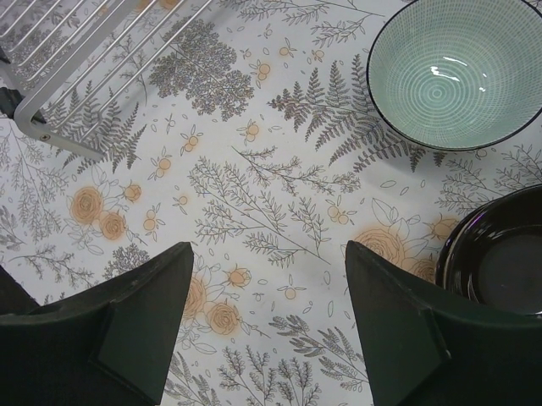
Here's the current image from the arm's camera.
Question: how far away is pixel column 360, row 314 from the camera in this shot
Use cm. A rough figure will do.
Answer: 12

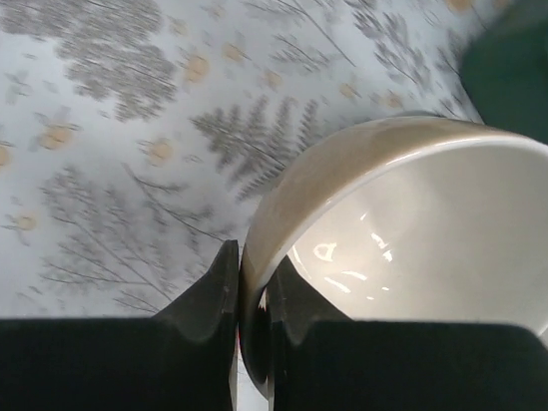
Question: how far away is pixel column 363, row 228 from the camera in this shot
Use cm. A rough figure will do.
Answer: 17

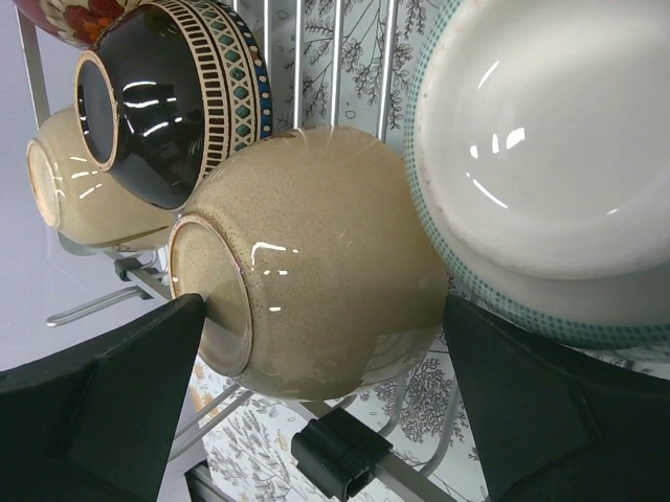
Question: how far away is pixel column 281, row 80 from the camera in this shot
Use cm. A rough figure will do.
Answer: 24

